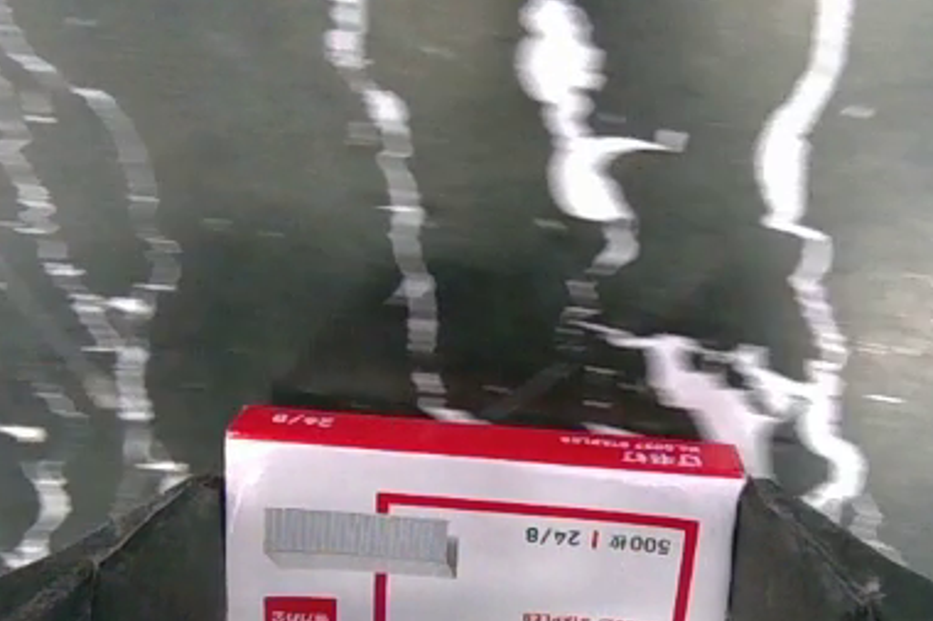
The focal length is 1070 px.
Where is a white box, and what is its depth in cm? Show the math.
Location: (465, 560)
Endpoints: (226, 544), (727, 582)
Size in the image = √((727 − 226)² + (582 − 544)²) = 502 px
Physical size ≈ 6.7 cm
Distance from the camera = focal length × physical size / size in the image = 1070 × 6.7 / 502 = 14.3 cm
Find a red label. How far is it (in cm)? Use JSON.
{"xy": [300, 617], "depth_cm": 14.4}
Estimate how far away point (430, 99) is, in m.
0.14
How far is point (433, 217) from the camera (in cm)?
14.2
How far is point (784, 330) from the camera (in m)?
0.14
